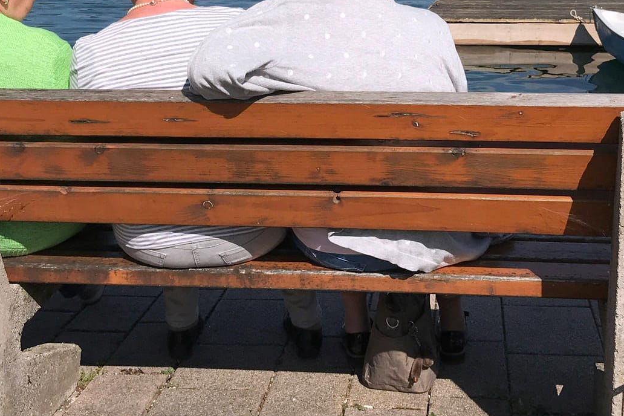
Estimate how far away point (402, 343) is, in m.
3.080
